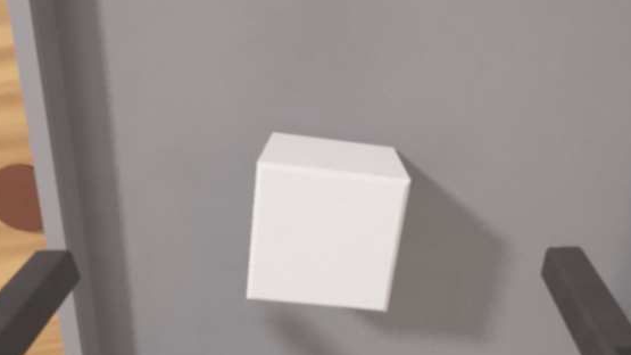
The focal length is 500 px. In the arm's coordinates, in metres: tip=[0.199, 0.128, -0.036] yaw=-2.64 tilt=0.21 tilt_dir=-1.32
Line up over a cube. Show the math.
Cube: pixel (327, 222)
Where the gripper would land: (313, 246)
Offset right in the picture ≈ 0.003 m
Offset up in the picture ≈ 0.006 m
Picture right, in the arm's axes = (cos(yaw), sin(yaw)) = (cos(-2.64), sin(-2.64)) = (-0.877, -0.481)
Picture up, in the arm's axes = (-sin(yaw), cos(yaw)) = (0.481, -0.877)
Move = offset right · picture right + offset up · picture up = 0.003 · (-0.877, -0.481) + 0.006 · (0.481, -0.877) = (0.000, -0.007) m
New position = tip + move = (0.199, 0.128) + (0.000, -0.007) = (0.199, 0.121) m
Distance to move = √(0.000² + (-0.007)²) = 0.007 m
Already lined up (within 0.02 m)? 0.007 < 0.02, so yes
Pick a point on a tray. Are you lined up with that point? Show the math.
Tray: pixel (422, 63)
Where the gripper would land: (313, 246)
Offset right in the picture ≈ 0.031 m
Offset up in the picture ≈ 0.039 m
Picture right, in the arm's axes = (cos(yaw), sin(yaw)) = (cos(-2.64), sin(-2.64)) = (-0.877, -0.481)
Picture up, in the arm's axes = (-sin(yaw), cos(yaw)) = (0.481, -0.877)
Move = offset right · picture right + offset up · picture up = 0.031 · (-0.877, -0.481) + 0.039 · (0.481, -0.877) = (-0.008, -0.049) m
New position = tip + move = (0.199, 0.128) + (-0.008, -0.049) = (0.191, 0.079) m
Distance to move = √((-0.008)² + (-0.049)²) = 0.050 m
Lined up (within 0.02 m)? 0.050 ≥ 0.02, so no
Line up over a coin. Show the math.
Coin: pixel (15, 197)
Where the gripper would land: (313, 246)
Offset right in the picture ≈ -0.088 m
Offset up in the picture ≈ 0.002 m
Picture right, in the arm's axes = (cos(yaw), sin(yaw)) = (cos(-2.64), sin(-2.64)) = (-0.877, -0.481)
Picture up, in the arm's axes = (-sin(yaw), cos(yaw)) = (0.481, -0.877)
Move = offset right · picture right + offset up · picture up = -0.088 · (-0.877, -0.481) + 0.002 · (0.481, -0.877) = (0.078, 0.041) m
New position = tip + move = (0.199, 0.128) + (0.078, 0.041) = (0.277, 0.169) m
Distance to move = √(0.078² + 0.041²) = 0.088 m
Already lined up (within 0.02 m)? 0.088 ≥ 0.02, so no
